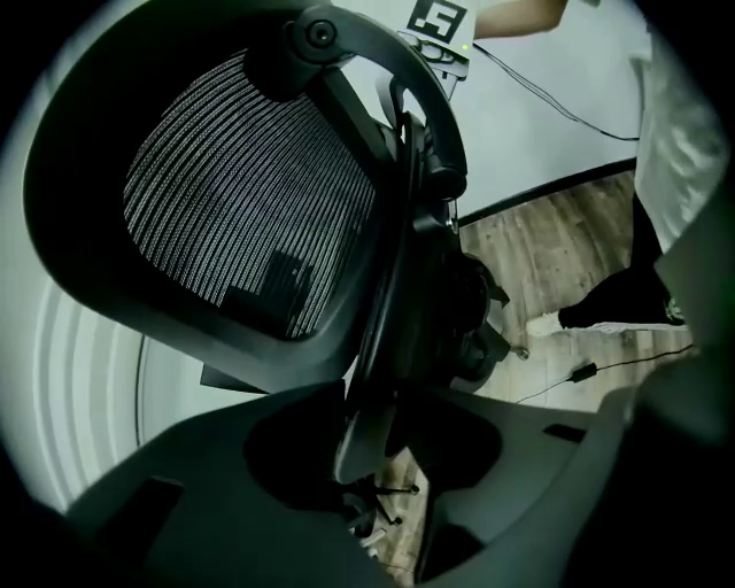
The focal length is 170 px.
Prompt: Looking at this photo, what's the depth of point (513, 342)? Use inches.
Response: Close to 28.5 in.

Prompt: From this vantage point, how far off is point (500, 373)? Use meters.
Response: It's about 0.726 m away.

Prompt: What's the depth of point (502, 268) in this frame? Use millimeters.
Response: Roughly 868 mm from the viewpoint.

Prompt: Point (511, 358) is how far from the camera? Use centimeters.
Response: The camera is 70.8 cm from point (511, 358).

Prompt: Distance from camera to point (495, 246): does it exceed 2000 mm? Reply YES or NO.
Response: NO

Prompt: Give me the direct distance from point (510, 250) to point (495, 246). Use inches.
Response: Roughly 3.9 in in a straight line.

